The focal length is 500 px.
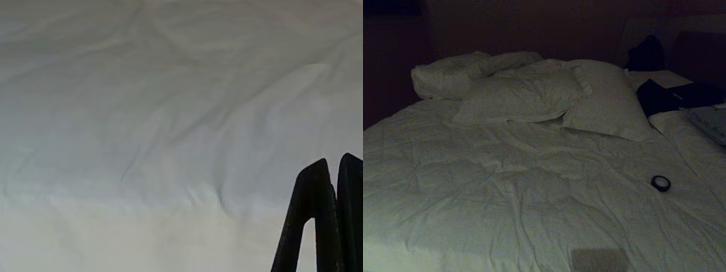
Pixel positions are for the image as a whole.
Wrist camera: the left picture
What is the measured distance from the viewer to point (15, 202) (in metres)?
0.441

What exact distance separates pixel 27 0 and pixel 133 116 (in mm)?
289

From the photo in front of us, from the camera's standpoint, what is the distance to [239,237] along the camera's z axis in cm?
38.2

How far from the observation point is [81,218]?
424 millimetres

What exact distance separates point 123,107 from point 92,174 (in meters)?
0.067

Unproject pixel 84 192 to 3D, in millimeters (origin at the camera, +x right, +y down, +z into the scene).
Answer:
(-74, 46, 417)

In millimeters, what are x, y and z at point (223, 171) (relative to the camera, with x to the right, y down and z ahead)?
(33, 28, 388)

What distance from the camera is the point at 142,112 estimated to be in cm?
44.2

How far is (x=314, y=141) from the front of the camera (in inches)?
15.00

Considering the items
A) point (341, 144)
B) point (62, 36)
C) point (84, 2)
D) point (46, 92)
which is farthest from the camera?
point (84, 2)

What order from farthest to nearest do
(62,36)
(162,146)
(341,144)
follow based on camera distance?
1. (62,36)
2. (162,146)
3. (341,144)

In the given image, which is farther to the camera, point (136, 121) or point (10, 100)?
point (10, 100)

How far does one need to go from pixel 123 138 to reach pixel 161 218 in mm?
74

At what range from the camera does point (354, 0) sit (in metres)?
0.559

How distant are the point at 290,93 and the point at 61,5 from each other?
33.0cm

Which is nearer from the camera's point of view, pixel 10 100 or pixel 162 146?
pixel 162 146

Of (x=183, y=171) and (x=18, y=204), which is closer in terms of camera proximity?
(x=183, y=171)

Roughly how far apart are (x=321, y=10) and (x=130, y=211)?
1.015 feet

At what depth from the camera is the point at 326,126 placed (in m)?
0.387

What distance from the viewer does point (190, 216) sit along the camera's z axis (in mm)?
390

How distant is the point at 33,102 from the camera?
1.579ft

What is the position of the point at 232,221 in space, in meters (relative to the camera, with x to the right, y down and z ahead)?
(0.040, 0.065, 0.379)
